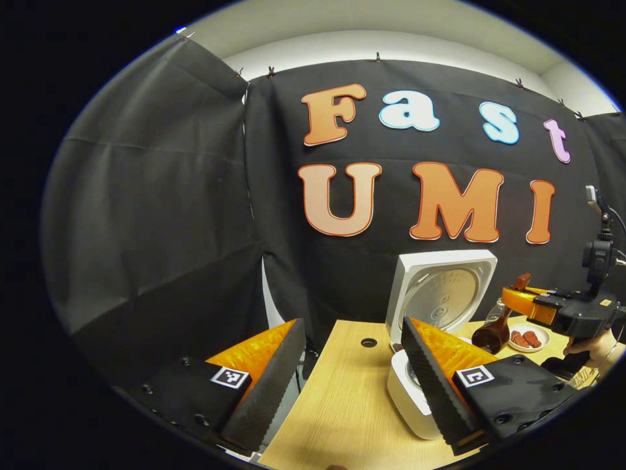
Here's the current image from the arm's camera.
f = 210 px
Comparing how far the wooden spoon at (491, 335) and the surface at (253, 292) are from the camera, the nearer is the wooden spoon at (491, 335).
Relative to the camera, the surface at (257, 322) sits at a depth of 843 mm.
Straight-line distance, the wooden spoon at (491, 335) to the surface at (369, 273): 547 mm.
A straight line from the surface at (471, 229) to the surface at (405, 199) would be 270 mm long.
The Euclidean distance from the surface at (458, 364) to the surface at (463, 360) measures 5 mm.
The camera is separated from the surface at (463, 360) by 66 mm.
